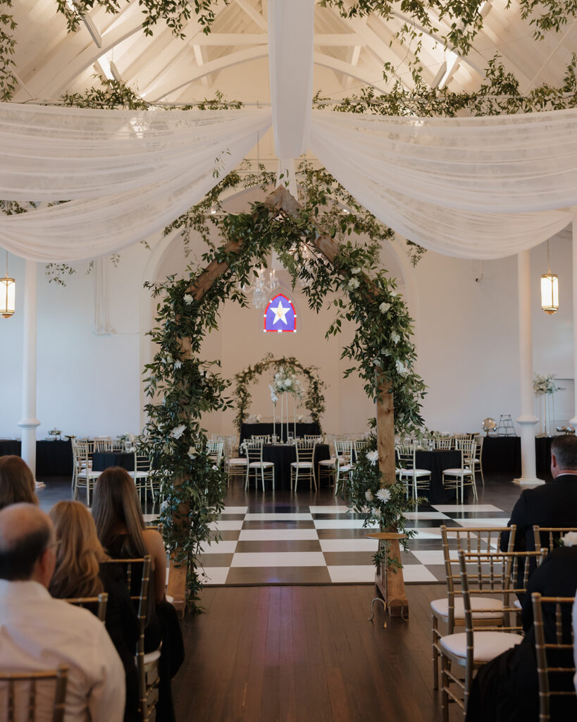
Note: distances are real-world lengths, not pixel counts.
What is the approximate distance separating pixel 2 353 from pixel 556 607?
578 inches

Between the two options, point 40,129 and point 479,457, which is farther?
point 479,457

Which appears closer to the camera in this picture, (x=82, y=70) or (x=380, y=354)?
(x=380, y=354)

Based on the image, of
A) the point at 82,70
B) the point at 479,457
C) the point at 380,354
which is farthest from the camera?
the point at 479,457

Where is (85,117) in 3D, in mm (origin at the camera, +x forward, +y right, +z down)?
(3693, -1091, -1309)

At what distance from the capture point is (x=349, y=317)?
17.8ft

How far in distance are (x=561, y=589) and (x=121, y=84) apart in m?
7.00

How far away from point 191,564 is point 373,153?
3.24 meters

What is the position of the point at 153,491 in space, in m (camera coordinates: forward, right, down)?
(10.16, -2.00, 1.93)

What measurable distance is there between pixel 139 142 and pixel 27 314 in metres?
8.94

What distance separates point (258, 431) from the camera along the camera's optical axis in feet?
50.5

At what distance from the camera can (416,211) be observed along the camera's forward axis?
4160 mm

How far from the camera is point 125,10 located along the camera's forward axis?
10.5 meters

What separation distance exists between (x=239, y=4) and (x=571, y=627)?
474 inches

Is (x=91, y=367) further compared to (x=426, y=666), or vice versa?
(x=91, y=367)

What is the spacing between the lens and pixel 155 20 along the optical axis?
16.2ft

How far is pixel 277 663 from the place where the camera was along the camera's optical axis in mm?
4121

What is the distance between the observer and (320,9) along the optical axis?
13297 mm

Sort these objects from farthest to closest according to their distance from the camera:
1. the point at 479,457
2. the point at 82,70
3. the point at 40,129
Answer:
the point at 479,457, the point at 82,70, the point at 40,129

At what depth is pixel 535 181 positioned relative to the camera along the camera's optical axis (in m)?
3.60

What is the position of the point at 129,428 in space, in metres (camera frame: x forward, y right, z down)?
(15.02, -3.48, 1.47)

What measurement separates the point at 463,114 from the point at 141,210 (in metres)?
8.65

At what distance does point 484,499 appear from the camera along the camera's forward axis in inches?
417
